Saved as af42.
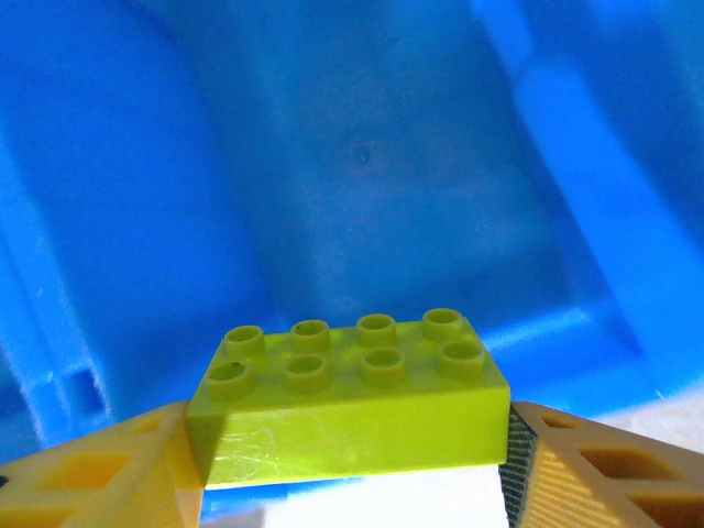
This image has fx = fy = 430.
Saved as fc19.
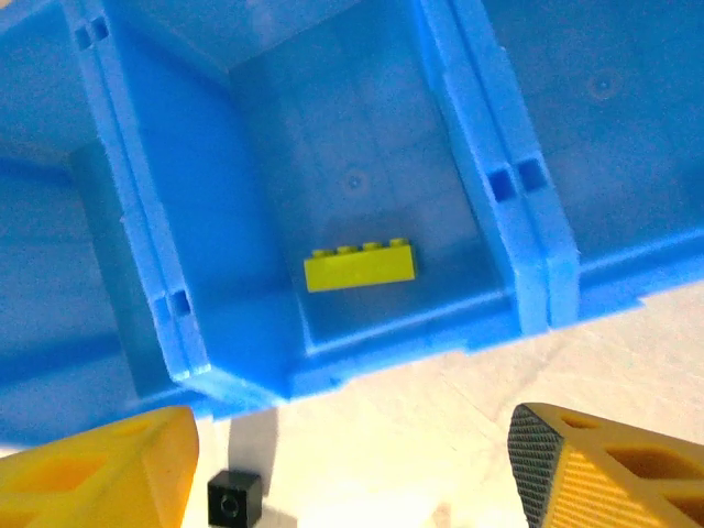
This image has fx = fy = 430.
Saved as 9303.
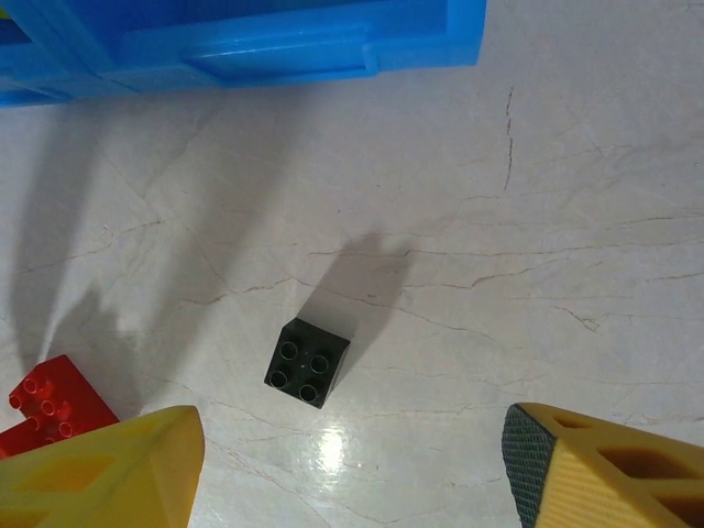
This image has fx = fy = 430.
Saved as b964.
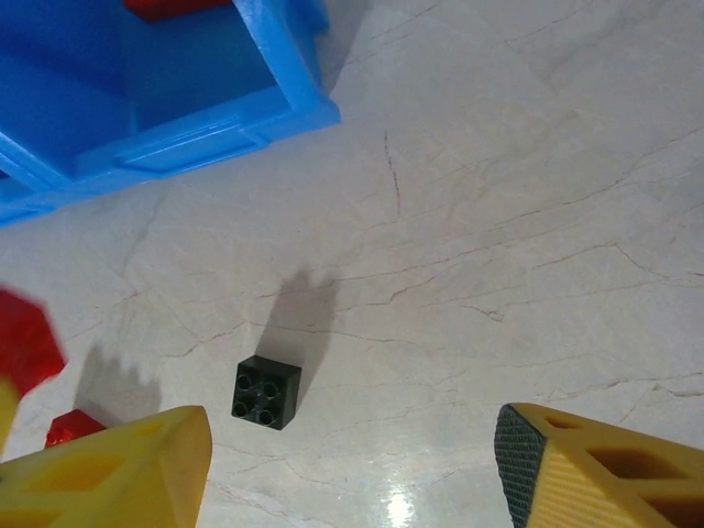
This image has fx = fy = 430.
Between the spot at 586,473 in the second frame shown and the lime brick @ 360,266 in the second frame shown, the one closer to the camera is the spot at 586,473 in the second frame shown.
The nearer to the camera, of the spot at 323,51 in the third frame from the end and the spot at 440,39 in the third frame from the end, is the spot at 440,39 in the third frame from the end.
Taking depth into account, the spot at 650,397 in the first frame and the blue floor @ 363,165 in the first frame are 13.5 centimetres apart.
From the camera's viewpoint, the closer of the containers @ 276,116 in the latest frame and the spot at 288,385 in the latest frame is the containers @ 276,116 in the latest frame.
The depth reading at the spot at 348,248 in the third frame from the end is 27.2 centimetres.
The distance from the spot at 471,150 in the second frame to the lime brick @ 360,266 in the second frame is 10.9 centimetres.
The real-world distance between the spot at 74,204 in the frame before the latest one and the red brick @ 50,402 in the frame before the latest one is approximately 11.4 centimetres.
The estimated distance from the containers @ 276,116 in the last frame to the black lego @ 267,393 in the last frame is 14.5 centimetres.
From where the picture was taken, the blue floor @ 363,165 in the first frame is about 19.2 centimetres away.
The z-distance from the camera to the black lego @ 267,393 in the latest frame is 23.7 centimetres.
